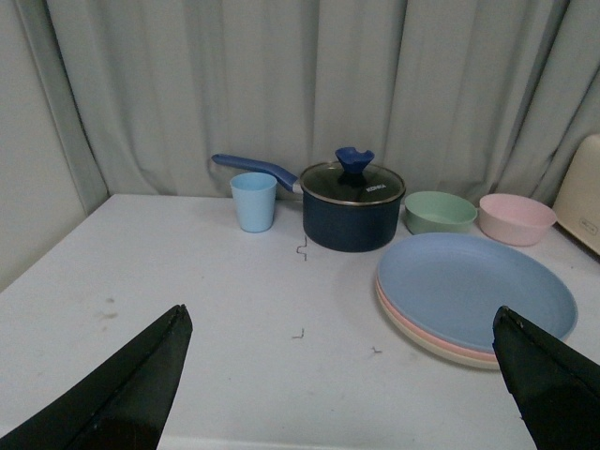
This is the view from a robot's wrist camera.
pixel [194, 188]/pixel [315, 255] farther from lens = pixel [194, 188]
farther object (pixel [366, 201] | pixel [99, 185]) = pixel [99, 185]
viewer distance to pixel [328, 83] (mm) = 592
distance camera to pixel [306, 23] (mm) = 553
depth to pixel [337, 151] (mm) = 595
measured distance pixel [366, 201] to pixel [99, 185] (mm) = 511
